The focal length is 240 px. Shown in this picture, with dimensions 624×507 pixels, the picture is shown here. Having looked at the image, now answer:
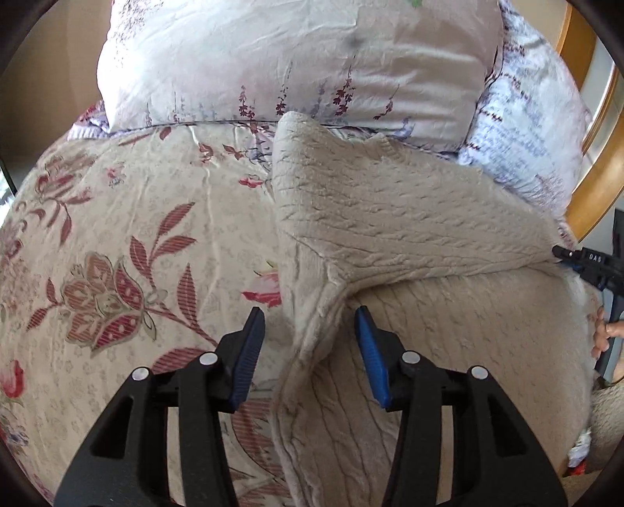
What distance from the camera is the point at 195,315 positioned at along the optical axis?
11.9 centimetres

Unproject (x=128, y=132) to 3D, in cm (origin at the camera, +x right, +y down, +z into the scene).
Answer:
(-22.5, -15.1, 20.2)

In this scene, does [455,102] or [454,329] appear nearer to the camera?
[454,329]

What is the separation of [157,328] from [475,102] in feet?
1.50

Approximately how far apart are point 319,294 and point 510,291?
7.73 inches

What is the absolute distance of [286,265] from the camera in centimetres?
13.2

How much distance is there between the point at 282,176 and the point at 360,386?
0.461 feet

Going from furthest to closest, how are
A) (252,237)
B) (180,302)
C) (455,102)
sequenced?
(455,102) → (252,237) → (180,302)

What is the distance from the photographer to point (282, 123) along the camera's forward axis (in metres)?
0.18

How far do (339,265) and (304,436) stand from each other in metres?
0.09

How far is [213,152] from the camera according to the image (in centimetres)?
19.5

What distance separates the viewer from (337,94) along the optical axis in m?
0.21

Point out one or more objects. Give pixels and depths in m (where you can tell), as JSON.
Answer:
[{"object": "cream cable-knit sweater", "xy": [410, 218]}, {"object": "flowered bedspread", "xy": [117, 254], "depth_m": 0.126}, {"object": "pillows", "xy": [273, 59], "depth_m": 0.163}]

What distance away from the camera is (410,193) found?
0.19m

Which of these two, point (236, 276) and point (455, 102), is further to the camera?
point (455, 102)

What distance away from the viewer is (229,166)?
0.19 meters

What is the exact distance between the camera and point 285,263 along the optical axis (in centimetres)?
13.4

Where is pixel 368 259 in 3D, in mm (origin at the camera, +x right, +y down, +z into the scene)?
(33, 3, 137)
